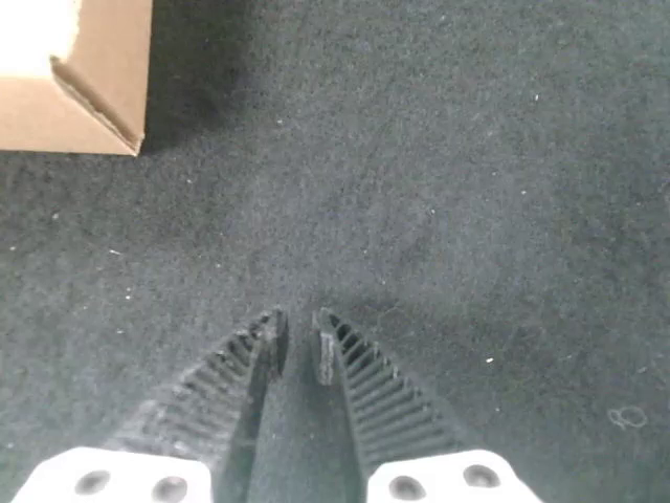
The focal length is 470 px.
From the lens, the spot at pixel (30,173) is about 135 millimeters away.
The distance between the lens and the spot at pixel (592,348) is 145 millimeters.
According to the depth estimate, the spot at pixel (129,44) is 127 millimeters from the camera.
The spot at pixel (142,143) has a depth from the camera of 145 millimeters.
